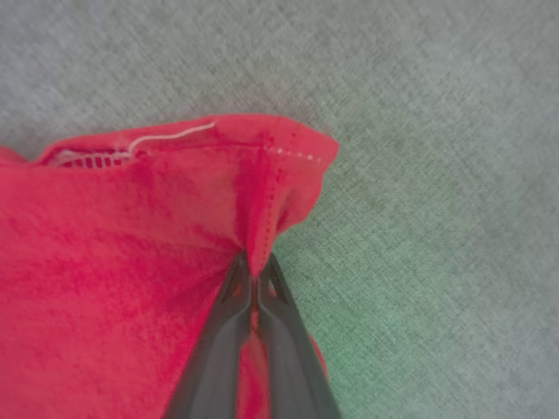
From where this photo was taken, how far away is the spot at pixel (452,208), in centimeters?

10.8 centimeters

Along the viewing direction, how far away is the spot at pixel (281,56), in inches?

3.5 inches

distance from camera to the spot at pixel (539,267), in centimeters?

12.6 centimeters

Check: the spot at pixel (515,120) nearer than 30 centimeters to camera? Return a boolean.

true

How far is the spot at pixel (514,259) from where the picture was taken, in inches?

4.7 inches

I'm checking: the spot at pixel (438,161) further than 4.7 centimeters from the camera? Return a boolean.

true

